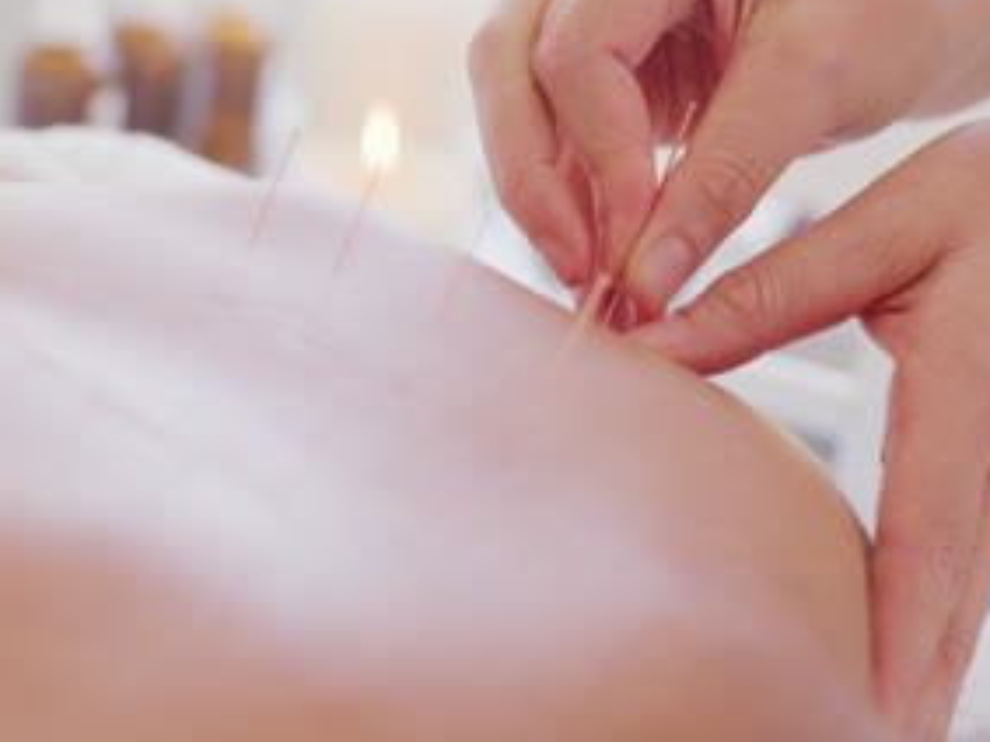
Along the optical axis, what's the offset from the acupuncture needle at (610, 278) to the amber glass bottle at (229, 57)?
~457 millimetres
The spot at pixel (8, 446) or the spot at pixel (610, 274): which one is nearer the camera?
The spot at pixel (8, 446)
Depth estimate for the spot at pixel (613, 414), please.
~546 millimetres
Q: distance between the acupuncture needle at (610, 278) and the amber glass bottle at (229, 57)?
~473 millimetres
How far into the scene is the spot at pixel (316, 593), counting from the camera?
~473 millimetres
